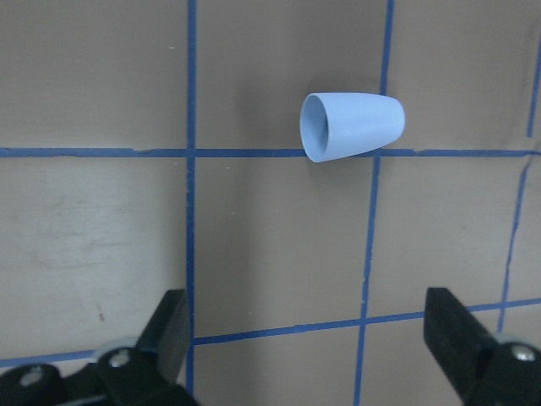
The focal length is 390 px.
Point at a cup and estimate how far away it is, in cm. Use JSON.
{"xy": [342, 124], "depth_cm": 42.0}
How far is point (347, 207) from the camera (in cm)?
51.6
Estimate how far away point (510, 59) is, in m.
0.557
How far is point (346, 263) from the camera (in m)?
0.523
